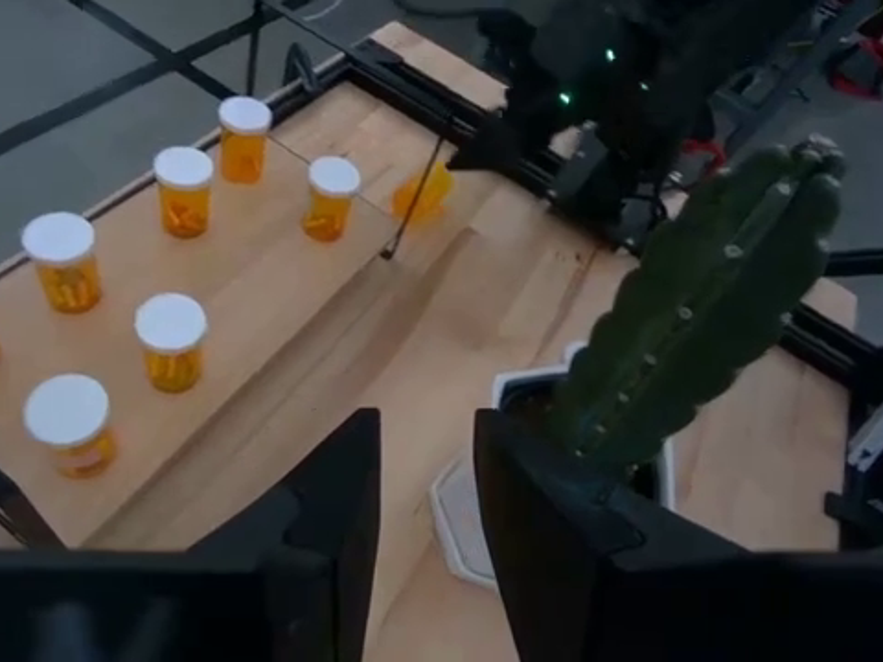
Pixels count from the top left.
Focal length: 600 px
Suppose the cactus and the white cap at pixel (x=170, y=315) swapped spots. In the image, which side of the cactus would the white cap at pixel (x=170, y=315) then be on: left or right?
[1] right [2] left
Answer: 1
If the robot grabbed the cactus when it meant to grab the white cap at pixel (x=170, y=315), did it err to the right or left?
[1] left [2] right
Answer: 2
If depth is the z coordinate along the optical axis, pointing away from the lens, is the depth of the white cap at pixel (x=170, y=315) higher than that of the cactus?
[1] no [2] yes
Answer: 2
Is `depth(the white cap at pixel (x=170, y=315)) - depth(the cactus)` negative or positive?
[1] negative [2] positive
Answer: 2
